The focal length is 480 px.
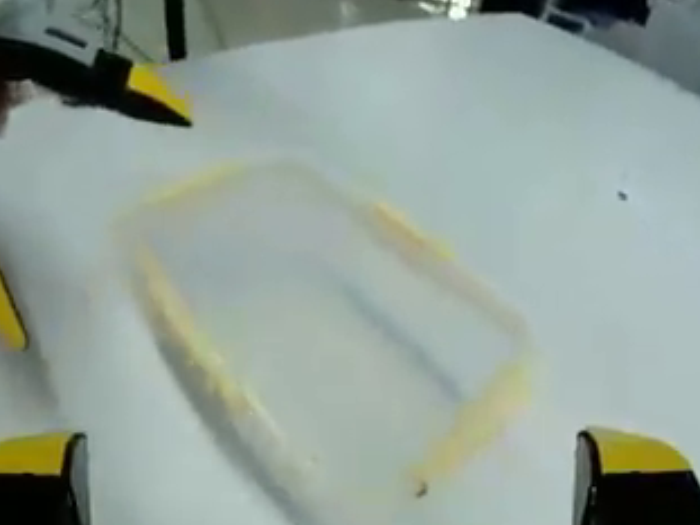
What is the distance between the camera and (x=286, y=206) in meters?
0.338

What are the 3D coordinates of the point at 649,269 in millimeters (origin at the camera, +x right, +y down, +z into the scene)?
(235, 11, 323)

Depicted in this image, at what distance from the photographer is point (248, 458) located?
201 millimetres

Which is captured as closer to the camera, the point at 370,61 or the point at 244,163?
the point at 244,163

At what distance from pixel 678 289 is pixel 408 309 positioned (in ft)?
0.734

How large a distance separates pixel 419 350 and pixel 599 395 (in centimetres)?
11.0

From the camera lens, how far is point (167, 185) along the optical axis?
0.344 m

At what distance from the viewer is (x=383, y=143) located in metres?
0.422

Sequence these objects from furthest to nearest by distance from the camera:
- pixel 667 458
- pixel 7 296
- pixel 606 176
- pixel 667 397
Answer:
1. pixel 606 176
2. pixel 667 397
3. pixel 7 296
4. pixel 667 458

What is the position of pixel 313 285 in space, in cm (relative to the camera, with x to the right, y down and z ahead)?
(-2.1, 1.4, 28.5)

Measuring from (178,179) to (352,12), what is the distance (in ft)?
11.344

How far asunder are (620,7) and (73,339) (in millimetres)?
3141

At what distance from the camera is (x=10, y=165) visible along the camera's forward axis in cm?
34.5

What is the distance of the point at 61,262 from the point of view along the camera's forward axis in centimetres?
27.2

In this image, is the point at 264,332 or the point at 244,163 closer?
the point at 264,332

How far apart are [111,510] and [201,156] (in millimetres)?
288

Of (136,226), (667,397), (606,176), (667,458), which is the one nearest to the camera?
(667,458)

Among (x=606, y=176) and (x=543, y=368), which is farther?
(x=606, y=176)

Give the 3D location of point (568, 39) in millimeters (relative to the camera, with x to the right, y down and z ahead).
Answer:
(470, -456, 853)

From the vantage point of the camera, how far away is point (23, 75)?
0.639 ft

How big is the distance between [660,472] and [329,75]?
531 millimetres

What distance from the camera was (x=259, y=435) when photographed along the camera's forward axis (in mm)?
210

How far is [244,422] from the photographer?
0.214 m
